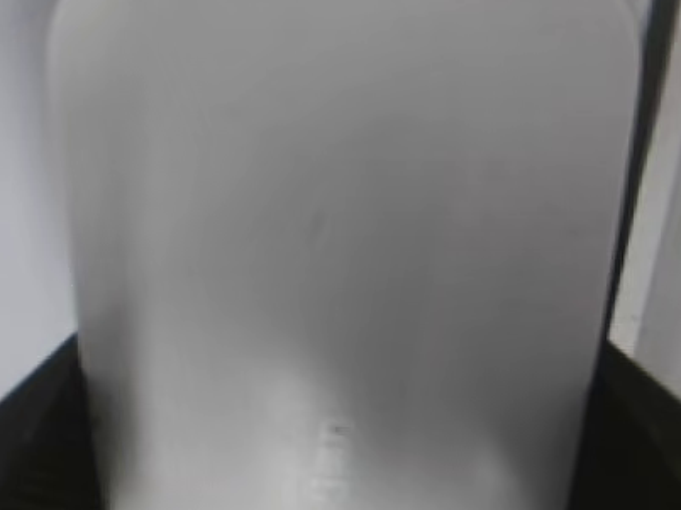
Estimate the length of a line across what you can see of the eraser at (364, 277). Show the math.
Actual size: about 6.1 cm
Edges: (75, 277), (607, 277)
Size in pixels = 607 - 75 = 532 px
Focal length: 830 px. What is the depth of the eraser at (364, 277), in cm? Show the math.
Depth = focal length * actual size / size in pixels = 830 * 6.1 / 532 = 9.5 cm
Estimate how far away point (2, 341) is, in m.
0.151
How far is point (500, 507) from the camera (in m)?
0.105
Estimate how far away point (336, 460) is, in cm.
10.2
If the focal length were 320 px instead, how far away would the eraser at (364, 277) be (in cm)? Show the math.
Depth = focal length * actual size / size in pixels = 320 * 6.1 / 532 = 3.7 cm
